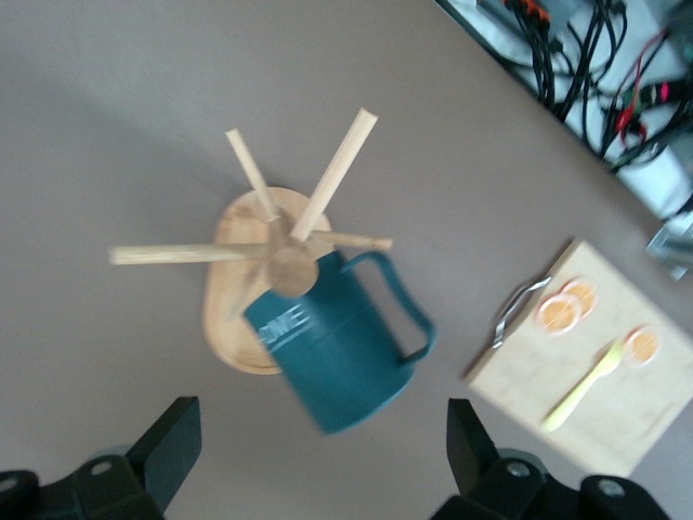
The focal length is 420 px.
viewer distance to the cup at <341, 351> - 24.8cm
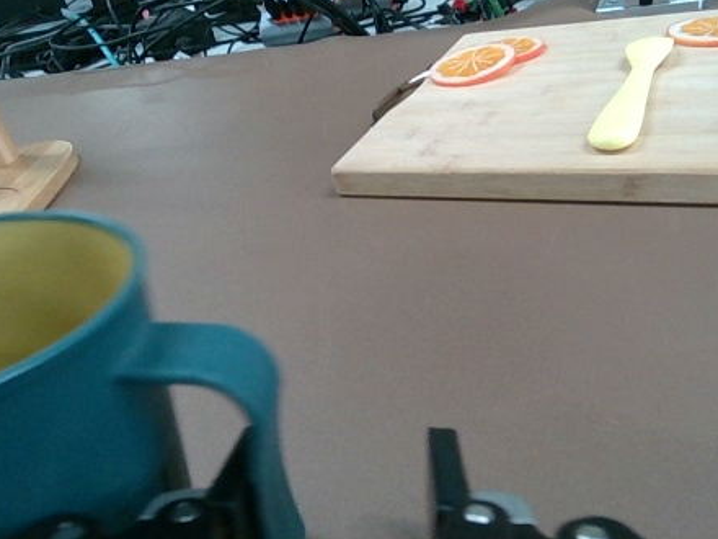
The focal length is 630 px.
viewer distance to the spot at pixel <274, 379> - 12.2cm
